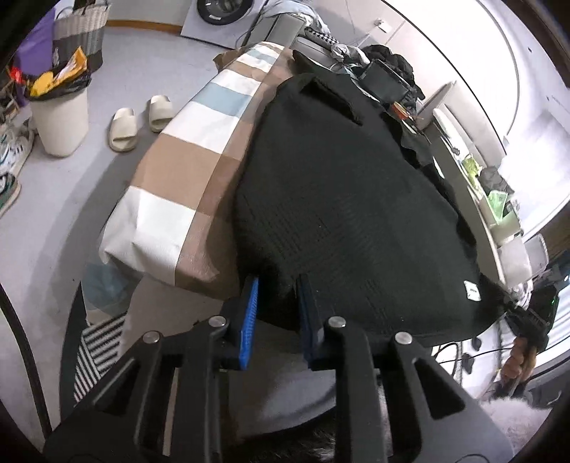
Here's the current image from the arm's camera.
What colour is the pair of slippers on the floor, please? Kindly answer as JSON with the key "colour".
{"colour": "cream"}

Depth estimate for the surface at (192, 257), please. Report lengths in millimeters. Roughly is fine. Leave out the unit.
146

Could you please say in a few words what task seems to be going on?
Handling or folding a black garment

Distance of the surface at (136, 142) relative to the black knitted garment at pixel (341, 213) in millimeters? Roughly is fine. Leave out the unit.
975

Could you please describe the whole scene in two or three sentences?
A large piece of black fabric, apparently a garment, is spread over a surface covered with a striped and checked cloth, with the dark gripper parts visible at the bottom edge. On the grey floor to the left are a pair of light slippers and a white bin with something yellow at its top. Potted plants stand along the right side of the room.

